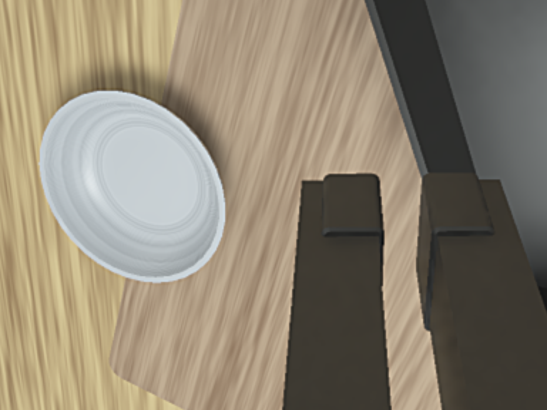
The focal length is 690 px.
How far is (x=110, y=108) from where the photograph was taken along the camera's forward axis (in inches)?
13.07

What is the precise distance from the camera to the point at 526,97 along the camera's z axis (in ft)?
0.867

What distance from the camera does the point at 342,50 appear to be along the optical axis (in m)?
0.288

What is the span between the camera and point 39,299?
0.424m

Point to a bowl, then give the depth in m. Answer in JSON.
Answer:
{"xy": [133, 185], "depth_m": 0.356}

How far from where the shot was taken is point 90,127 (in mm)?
343

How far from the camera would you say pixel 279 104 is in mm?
310

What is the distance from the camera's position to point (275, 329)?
367 millimetres
